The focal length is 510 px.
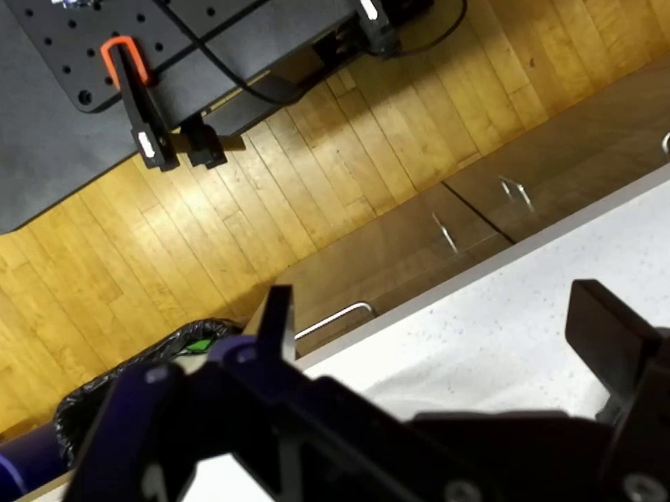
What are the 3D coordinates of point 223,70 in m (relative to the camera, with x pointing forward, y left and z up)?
(0.407, 0.088, 0.143)

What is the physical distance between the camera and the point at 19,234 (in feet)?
4.41

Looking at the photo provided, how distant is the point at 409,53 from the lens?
116.6cm

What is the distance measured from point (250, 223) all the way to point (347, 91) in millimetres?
405

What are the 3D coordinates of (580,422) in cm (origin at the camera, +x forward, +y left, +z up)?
(9.7, -4.6, -3.3)

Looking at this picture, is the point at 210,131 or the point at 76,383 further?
the point at 76,383

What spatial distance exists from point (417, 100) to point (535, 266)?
2.990 feet

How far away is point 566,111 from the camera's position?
1168mm

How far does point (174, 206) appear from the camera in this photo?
1.31 meters

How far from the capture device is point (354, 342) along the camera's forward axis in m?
0.43

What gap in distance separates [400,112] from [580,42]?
43.3cm

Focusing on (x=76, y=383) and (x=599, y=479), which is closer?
(x=599, y=479)

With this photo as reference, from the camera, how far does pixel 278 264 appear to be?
52.27 inches

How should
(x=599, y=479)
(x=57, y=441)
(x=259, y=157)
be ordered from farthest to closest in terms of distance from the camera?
(x=259, y=157) → (x=57, y=441) → (x=599, y=479)

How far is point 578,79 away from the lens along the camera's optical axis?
119.1 cm

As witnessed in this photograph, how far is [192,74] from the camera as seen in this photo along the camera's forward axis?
0.41 meters

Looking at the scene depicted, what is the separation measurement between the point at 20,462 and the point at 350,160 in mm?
921

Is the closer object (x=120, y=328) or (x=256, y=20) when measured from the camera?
(x=256, y=20)

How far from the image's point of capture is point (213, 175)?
1.28 m

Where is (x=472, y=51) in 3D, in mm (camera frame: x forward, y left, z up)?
(1187, -319, 462)

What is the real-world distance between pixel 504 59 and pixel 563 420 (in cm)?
124.0

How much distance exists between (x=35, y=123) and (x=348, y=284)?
0.45 meters

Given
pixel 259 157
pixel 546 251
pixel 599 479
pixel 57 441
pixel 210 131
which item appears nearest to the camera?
pixel 599 479
